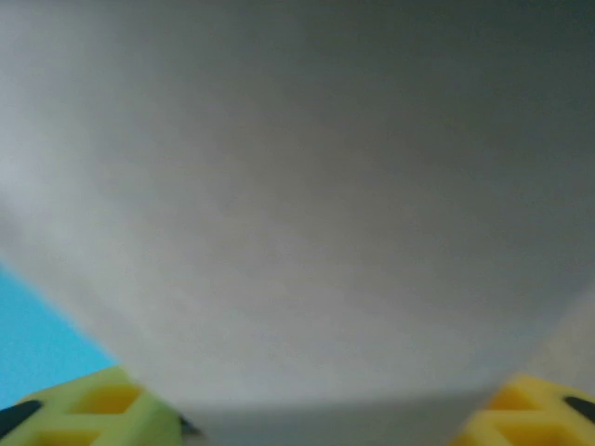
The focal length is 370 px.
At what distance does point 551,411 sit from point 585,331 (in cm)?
4.9

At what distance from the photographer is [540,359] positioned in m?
0.099

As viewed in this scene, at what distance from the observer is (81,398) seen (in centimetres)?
6.6

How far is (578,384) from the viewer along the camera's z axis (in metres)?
0.094

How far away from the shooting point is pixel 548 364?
9.8cm

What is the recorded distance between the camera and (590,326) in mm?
93

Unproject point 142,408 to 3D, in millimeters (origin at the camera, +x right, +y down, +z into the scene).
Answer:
(-25, 31, 60)

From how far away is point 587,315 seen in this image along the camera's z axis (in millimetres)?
94

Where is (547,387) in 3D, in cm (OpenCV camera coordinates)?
(4.6, 3.0, 6.5)

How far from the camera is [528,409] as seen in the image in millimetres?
62

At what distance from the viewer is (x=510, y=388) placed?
0.223 ft

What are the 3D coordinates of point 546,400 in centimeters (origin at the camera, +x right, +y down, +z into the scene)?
(4.3, 3.0, 6.1)

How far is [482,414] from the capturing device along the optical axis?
2.29 inches
